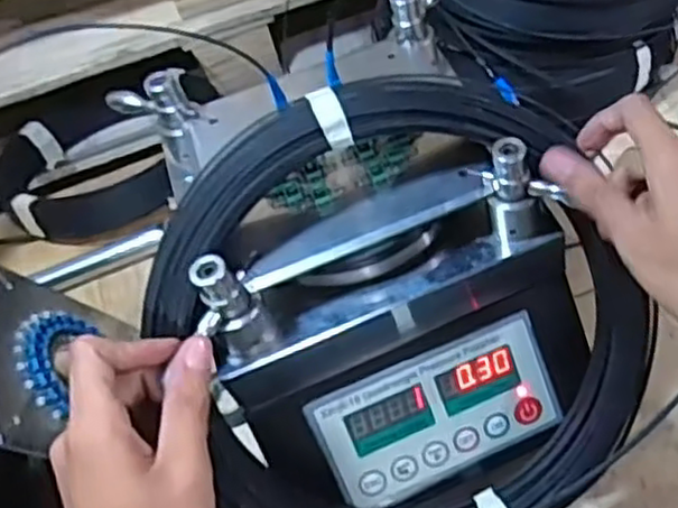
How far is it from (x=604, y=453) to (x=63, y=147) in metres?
0.82

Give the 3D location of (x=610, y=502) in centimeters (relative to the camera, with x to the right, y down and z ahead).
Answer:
(21.1, 19.3, 59.2)

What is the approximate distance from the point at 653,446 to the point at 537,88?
13.89 inches

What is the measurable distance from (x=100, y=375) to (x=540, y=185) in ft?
0.81

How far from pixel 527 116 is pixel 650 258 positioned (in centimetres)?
11.7

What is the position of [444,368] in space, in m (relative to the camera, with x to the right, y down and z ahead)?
(0.069, 0.073, 0.502)

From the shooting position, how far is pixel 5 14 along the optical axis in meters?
1.07

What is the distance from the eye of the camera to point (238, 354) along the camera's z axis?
465 mm

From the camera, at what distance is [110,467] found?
38.0 cm

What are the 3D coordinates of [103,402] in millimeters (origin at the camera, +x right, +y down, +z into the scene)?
(-105, 67, 390)

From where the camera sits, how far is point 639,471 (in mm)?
601

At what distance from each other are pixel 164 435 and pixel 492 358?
212mm

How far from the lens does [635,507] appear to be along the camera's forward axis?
1.918 ft

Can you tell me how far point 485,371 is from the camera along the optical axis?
50.9cm

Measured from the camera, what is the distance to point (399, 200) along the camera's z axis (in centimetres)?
46.8

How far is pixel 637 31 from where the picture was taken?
738mm

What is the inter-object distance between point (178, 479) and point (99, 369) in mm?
64

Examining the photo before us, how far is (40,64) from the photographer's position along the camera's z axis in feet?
3.17
